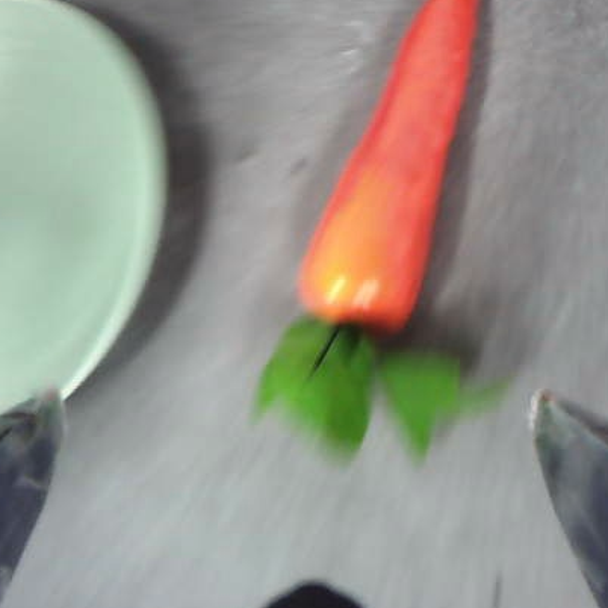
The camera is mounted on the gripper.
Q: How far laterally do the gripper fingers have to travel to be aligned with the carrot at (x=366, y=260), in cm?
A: Something like 2.1 cm to the right.
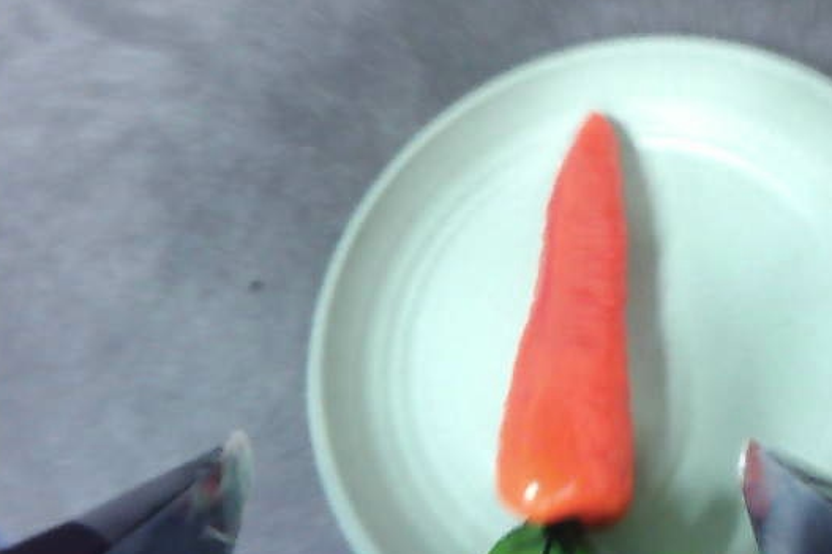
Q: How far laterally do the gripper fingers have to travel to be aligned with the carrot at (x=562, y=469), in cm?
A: Something like 1.7 cm to the right.
